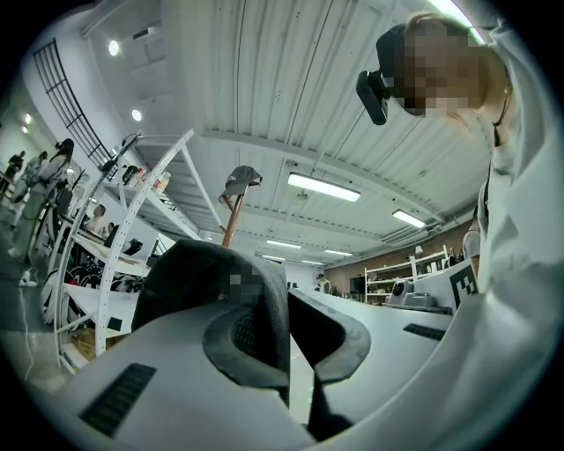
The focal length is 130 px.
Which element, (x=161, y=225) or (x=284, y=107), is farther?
(x=284, y=107)

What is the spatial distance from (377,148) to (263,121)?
1.596 m

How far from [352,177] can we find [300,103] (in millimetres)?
1255

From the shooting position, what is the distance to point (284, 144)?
1678mm

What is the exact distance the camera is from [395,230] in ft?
11.122

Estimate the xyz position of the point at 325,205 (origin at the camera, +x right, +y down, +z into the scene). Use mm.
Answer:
(981, -433, 2906)

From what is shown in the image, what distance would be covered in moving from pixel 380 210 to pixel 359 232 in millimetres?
1253

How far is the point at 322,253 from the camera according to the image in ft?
16.001

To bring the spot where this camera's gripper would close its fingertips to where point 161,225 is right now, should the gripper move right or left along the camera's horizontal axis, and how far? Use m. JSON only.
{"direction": "left", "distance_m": 1.240}

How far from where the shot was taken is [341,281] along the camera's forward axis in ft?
17.290

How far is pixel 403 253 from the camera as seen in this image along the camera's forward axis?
3.584 metres

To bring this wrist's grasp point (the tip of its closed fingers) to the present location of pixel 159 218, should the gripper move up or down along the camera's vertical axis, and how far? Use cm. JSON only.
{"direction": "up", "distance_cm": 10.5}

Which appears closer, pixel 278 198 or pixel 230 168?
pixel 230 168

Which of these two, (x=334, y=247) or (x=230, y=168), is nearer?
(x=230, y=168)

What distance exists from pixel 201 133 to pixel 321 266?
223.86 inches

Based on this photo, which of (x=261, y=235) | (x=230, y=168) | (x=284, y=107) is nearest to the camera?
(x=284, y=107)

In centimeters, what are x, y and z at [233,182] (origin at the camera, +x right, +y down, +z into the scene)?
(-23.0, -19.8, 58.8)

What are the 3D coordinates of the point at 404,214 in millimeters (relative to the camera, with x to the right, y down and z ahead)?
(2409, -204, 2089)

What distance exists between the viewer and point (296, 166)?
6.793 feet

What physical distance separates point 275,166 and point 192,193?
137.8 centimetres

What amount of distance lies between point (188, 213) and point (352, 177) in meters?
2.569

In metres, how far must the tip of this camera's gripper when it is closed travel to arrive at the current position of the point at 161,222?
1.453

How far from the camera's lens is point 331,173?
6.738 ft

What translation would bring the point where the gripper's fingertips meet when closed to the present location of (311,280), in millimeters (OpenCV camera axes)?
(1178, 2204, 4966)

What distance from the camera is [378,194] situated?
2.272 meters

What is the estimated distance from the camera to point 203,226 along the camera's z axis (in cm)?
221.5

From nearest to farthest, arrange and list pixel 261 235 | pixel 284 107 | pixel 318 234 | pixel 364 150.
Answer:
pixel 284 107 → pixel 364 150 → pixel 318 234 → pixel 261 235
